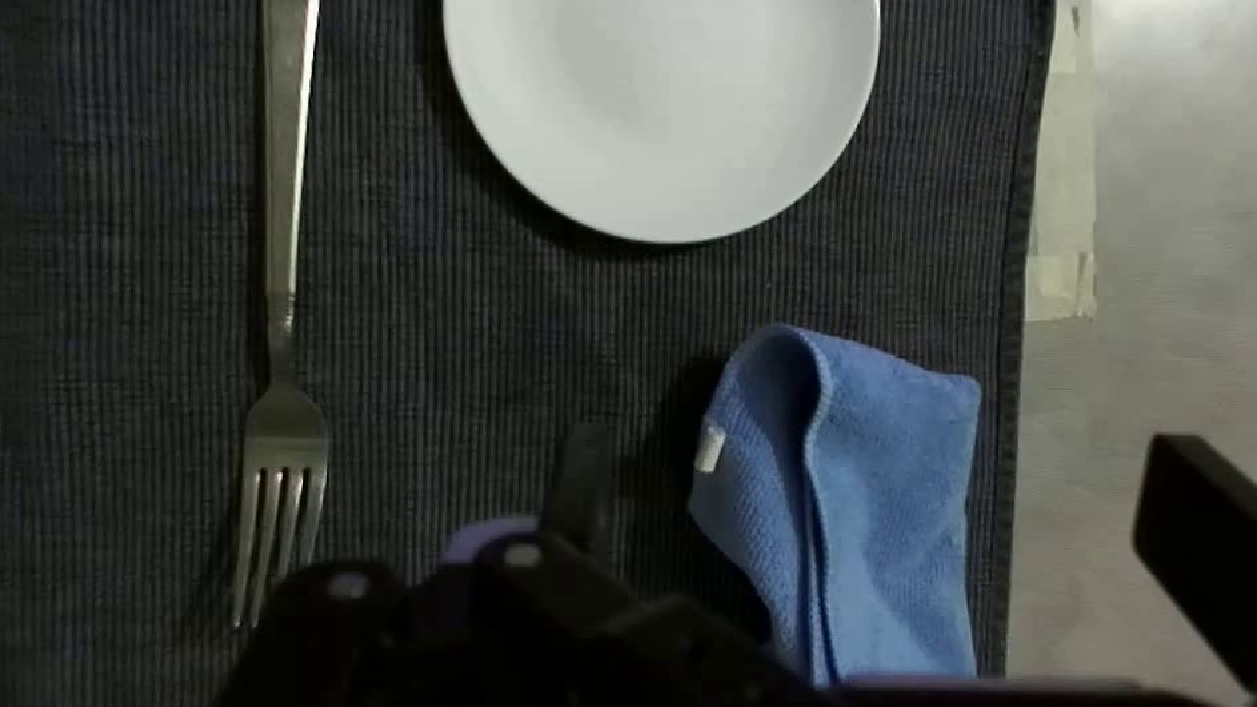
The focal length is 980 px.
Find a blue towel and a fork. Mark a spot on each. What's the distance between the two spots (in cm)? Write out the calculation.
Blue towel: pixel (836, 451), depth ≈ 29.9 cm
Fork: pixel (284, 458), depth ≈ 30.8 cm
Difference across the image ≈ 17.2 cm
Depth difference = 30.8 − 29.9 = 0.9 cm
Distance = √(difference across the image² + depth difference²) = √(17.2² + 0.9²) = 17.2 cm
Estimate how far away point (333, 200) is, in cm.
30.7
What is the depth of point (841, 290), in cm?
33.6
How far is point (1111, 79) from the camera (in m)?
0.351
